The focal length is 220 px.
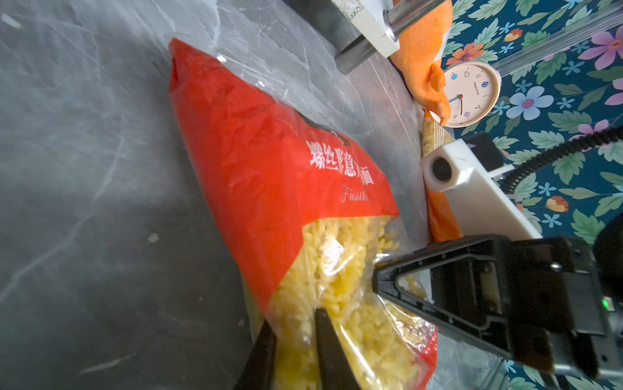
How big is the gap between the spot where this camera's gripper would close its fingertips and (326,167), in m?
0.07

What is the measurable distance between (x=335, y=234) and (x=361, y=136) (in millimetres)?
207

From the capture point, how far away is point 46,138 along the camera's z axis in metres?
0.09

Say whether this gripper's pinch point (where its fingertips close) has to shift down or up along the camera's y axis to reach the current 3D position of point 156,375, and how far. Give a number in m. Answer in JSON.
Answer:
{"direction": "down", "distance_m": 0.029}

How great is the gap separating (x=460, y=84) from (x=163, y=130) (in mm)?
571

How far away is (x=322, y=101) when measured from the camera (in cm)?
23.4

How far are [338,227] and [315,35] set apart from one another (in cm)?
23.7

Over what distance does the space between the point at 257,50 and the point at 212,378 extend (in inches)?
8.67

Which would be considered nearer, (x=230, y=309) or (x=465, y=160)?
(x=230, y=309)

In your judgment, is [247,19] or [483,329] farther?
[247,19]

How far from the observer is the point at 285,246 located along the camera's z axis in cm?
7.5

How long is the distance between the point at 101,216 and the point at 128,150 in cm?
3.3

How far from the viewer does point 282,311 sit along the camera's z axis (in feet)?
0.23

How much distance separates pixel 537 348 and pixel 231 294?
0.553ft

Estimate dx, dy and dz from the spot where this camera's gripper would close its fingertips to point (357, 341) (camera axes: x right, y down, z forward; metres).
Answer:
(0.028, 0.011, 0.006)

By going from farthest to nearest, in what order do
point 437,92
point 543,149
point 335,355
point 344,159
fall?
point 543,149
point 437,92
point 344,159
point 335,355

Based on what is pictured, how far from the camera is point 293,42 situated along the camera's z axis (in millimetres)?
220

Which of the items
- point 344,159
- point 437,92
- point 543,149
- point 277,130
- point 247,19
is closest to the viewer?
point 277,130

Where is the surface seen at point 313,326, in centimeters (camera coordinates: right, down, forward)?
(0.5, 4.1, 7.3)

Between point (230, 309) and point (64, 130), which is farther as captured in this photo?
point (230, 309)

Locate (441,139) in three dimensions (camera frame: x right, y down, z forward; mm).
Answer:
(280, -106, 423)

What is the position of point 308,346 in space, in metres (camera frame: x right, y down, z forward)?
(0.003, 0.046, 0.072)

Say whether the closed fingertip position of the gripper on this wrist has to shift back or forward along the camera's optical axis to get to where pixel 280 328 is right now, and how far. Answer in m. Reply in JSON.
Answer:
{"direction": "back", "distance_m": 0.024}

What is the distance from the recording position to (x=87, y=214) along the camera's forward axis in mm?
98

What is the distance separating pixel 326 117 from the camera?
23.5cm

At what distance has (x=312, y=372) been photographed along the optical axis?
0.234 ft

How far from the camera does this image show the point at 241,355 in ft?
0.43
